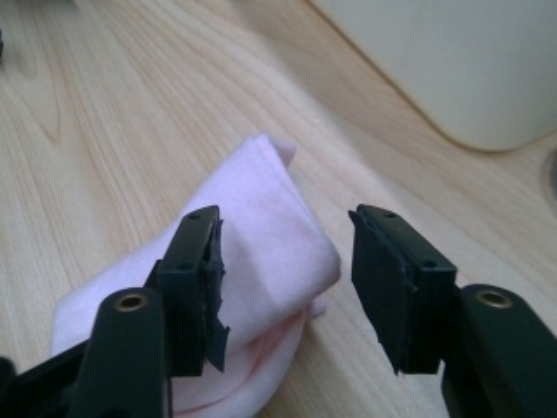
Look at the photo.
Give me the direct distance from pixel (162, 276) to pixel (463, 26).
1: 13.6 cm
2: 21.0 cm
1
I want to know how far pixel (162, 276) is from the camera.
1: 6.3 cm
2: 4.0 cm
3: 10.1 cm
1
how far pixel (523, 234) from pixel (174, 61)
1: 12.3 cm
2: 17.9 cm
2
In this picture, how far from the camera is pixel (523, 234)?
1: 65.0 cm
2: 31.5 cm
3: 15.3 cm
3
